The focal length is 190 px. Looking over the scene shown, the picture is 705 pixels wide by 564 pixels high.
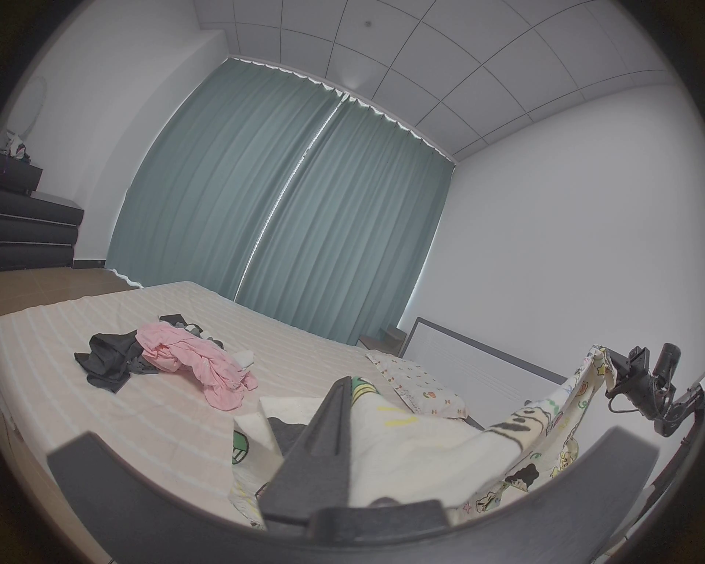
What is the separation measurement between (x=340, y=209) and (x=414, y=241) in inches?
34.28

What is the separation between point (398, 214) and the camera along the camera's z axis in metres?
1.928

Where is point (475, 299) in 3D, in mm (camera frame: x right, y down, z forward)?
(902, 127, 1233)

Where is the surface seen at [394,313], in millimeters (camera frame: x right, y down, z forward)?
(468, 343, 2040)

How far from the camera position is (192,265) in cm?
142.7

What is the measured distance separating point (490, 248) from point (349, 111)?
2.017 m

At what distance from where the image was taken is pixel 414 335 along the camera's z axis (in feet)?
5.513

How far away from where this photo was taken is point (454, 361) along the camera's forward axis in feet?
3.827

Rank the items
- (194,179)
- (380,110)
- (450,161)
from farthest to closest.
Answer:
(450,161), (380,110), (194,179)

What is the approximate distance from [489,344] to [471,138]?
7.090 feet

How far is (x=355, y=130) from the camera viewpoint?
1727 millimetres

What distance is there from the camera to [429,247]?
206.6 cm

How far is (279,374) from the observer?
28.96 inches

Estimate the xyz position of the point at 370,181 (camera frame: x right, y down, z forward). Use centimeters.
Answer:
(19.1, -103.1, 181.4)

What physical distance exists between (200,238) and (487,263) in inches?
95.03

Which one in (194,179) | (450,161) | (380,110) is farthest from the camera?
(450,161)

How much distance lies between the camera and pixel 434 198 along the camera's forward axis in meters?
2.039

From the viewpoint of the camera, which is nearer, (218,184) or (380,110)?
(218,184)

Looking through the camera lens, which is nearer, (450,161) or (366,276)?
(366,276)

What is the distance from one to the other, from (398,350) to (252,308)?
4.727 ft

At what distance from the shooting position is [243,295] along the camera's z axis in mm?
1580

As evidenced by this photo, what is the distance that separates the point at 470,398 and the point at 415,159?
7.800 feet

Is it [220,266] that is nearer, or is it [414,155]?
[220,266]
